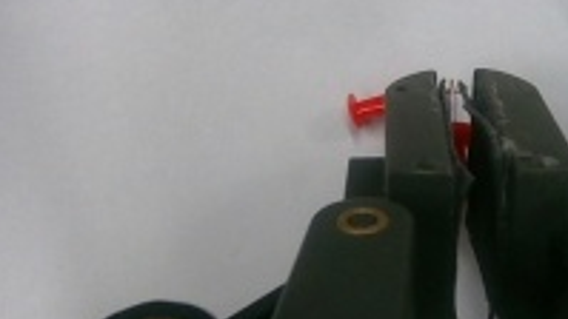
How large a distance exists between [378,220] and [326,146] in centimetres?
5.4

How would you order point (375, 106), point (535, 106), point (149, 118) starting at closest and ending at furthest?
1. point (535, 106)
2. point (375, 106)
3. point (149, 118)

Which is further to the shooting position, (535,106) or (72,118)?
(72,118)

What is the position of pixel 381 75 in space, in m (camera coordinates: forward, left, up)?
(0.125, -0.020, 0.017)

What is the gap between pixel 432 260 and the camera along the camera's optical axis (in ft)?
0.249

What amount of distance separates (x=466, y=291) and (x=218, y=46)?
0.075 m

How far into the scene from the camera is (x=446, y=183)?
0.074 metres

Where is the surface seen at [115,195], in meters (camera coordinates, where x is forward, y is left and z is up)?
(0.134, 0.033, -0.007)

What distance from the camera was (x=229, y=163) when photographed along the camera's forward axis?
12.9cm

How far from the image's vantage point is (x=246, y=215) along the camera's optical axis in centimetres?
12.3

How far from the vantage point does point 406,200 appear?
0.246 feet

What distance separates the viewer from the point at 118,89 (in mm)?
144

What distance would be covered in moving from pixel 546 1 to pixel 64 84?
10.7 centimetres

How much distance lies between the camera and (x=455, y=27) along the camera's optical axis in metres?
0.124

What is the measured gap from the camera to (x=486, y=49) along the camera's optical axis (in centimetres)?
12.0

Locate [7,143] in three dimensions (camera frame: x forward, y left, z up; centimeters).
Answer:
(14.8, 5.8, 0.4)

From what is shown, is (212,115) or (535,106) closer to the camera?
(535,106)

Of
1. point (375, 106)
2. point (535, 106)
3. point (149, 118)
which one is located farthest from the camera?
point (149, 118)

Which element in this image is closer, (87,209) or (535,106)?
(535,106)

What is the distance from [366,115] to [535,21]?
4.0cm

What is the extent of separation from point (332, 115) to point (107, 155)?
4.8 cm

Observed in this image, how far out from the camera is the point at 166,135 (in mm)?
136
